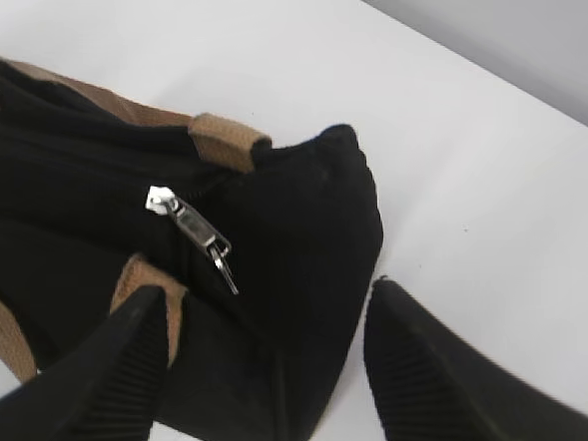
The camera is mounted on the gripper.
Measured left/right from the fingertips, the zipper near <196, 230> sits 24 mm to the left.
For the fingertips to be even with the zipper near <196, 230>, the arm must advance 54 mm.
